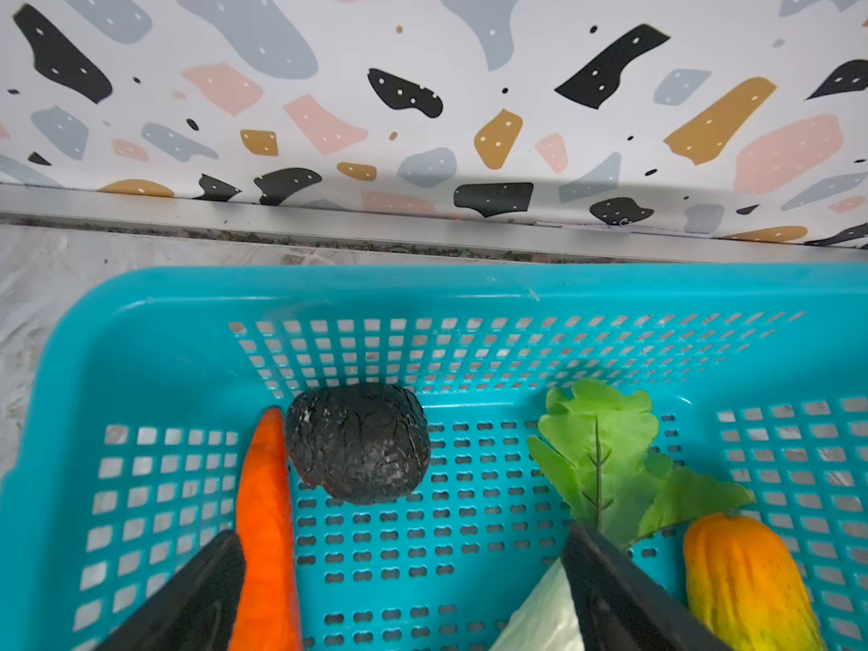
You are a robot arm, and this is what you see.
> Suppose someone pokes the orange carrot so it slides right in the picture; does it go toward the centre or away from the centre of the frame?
toward the centre
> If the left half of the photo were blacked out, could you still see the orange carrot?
no
